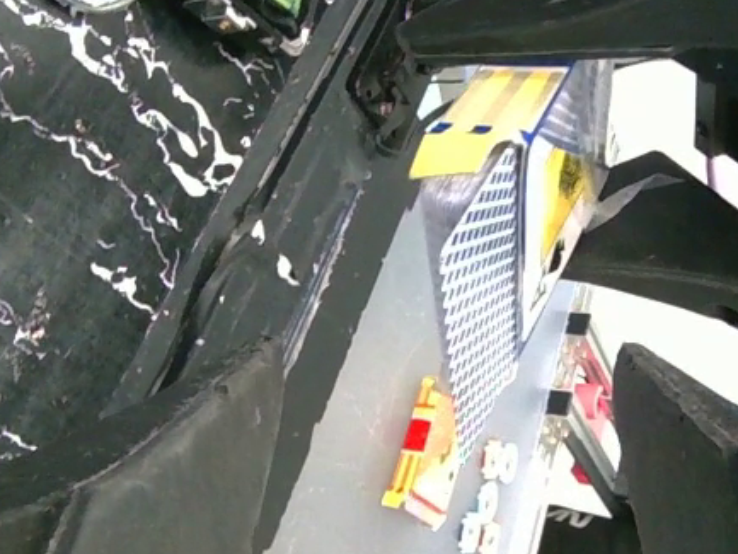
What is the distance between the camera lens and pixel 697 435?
9.1cm

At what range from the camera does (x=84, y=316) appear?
34.3cm

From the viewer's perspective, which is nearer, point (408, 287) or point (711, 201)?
point (711, 201)

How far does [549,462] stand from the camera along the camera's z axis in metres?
0.855

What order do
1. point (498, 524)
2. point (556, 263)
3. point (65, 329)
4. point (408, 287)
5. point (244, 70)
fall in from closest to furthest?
point (556, 263) → point (65, 329) → point (244, 70) → point (408, 287) → point (498, 524)

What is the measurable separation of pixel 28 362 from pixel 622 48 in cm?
27.2

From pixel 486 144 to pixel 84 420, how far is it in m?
0.271

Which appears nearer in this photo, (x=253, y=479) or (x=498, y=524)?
(x=253, y=479)

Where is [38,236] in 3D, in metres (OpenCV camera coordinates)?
(-0.137, -0.017, 0.324)

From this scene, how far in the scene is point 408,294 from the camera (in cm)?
57.2

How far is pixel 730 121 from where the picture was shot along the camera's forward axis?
206 mm

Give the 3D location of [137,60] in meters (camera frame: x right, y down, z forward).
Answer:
(-0.108, -0.102, 0.359)

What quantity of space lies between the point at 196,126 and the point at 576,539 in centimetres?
90.0

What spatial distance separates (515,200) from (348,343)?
1.218 ft

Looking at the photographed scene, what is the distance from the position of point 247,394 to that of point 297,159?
347 millimetres

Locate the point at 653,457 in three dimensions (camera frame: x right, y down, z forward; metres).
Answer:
(0.045, 0.028, 0.112)

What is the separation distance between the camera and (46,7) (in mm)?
322

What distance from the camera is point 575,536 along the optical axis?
1059 mm

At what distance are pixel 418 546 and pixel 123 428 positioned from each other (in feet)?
1.798

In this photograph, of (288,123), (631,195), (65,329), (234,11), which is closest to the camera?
(631,195)

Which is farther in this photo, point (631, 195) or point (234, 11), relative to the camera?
point (234, 11)

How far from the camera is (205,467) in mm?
107

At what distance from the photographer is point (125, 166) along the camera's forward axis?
35.7 cm
